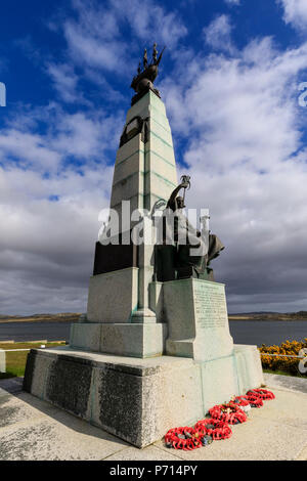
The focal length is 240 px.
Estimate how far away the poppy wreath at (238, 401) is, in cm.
442.2
